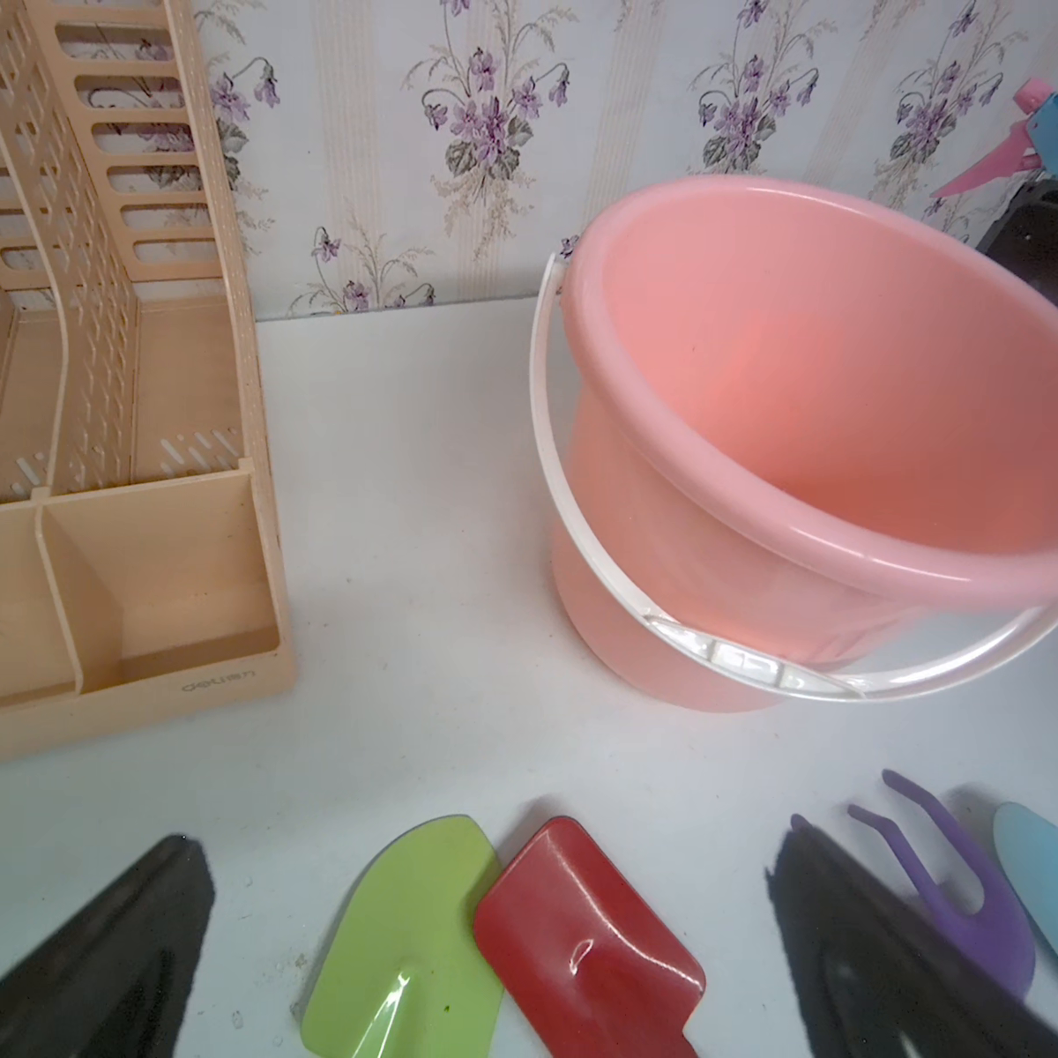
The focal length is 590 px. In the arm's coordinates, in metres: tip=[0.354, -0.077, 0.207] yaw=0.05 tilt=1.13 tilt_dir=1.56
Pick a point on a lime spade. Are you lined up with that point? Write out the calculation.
Lime spade: at (401, 924)
Going straight down, the gripper lands at: (441, 953)
Gap right in the image ~ -0.018 m
Gap up in the image ~ 0.010 m
Image right, in the arm's axes = (cos(yaw), sin(yaw)) = (cos(0.05), sin(0.05)) = (0.999, 0.050)
Image up, in the arm's axes = (-sin(yaw), cos(yaw)) = (-0.050, 0.999)
Move = gap right * image right + gap up * image up = -0.018 * (0.999, 0.050) + 0.010 * (-0.050, 0.999) = (-0.018, 0.009) m
Goal = tip + move = (0.354, -0.077) + (-0.018, 0.009) = (0.336, -0.068) m
Distance to move = sqrt((-0.018)**2 + 0.009**2) = 0.02012 m
Lined up (within 0.02 m)? 0.02012 >= 0.02, so no
